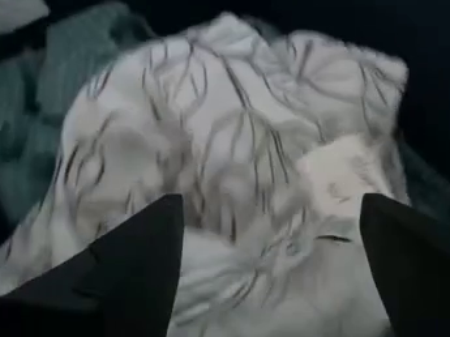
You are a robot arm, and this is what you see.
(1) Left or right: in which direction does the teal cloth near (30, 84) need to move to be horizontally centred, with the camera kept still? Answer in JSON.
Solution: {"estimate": "right"}
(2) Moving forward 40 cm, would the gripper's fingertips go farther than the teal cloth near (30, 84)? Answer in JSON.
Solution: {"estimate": true}
